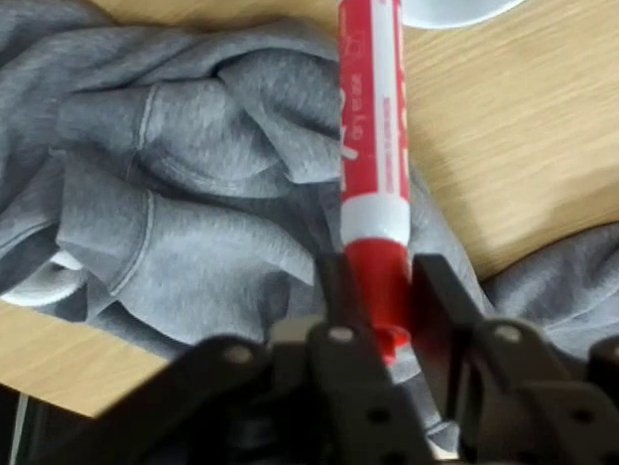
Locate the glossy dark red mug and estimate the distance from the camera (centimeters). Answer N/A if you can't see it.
N/A
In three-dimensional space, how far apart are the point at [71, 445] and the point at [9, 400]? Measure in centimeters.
Roughly 124.9 cm
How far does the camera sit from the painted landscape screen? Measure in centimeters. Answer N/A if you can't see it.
N/A
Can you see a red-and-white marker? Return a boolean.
True
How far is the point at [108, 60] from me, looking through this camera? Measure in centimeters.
Roughly 36.2 cm
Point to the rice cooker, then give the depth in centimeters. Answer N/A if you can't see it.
N/A
